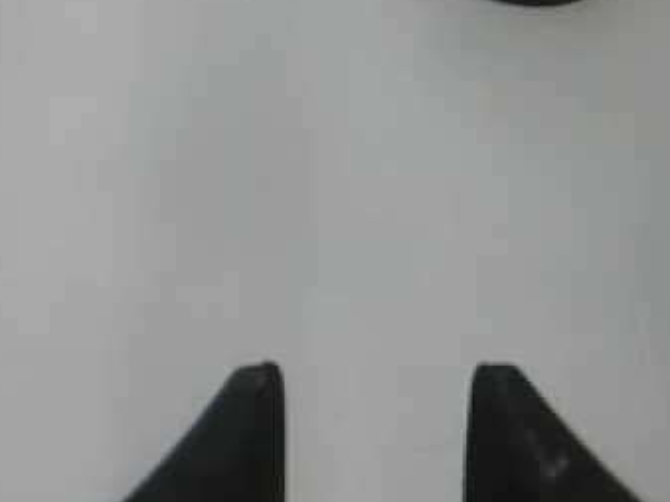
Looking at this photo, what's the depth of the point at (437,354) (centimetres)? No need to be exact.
33 cm
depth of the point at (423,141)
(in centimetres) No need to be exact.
39 cm
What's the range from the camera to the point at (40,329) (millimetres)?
344 mm
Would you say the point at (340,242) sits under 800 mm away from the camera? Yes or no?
Yes
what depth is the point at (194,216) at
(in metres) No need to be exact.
0.37 m
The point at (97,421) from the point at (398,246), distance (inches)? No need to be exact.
5 in
